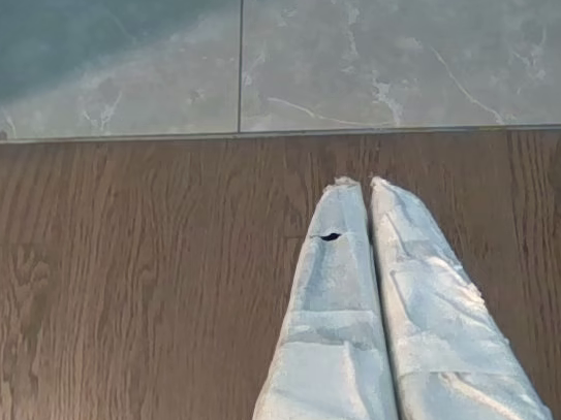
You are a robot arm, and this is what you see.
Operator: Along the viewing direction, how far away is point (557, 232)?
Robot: Looks like 734 millimetres.
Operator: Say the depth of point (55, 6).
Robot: Close to 890 millimetres.
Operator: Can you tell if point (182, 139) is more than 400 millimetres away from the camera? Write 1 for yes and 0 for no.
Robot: 1
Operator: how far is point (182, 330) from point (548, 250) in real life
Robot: I get 407 millimetres.
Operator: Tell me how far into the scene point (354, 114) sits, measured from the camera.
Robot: Roughly 806 millimetres from the viewpoint.
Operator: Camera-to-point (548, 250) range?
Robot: That's 727 millimetres.
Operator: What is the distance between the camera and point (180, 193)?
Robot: I'd say 776 millimetres.
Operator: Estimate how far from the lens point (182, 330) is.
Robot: I'd estimate 713 millimetres.
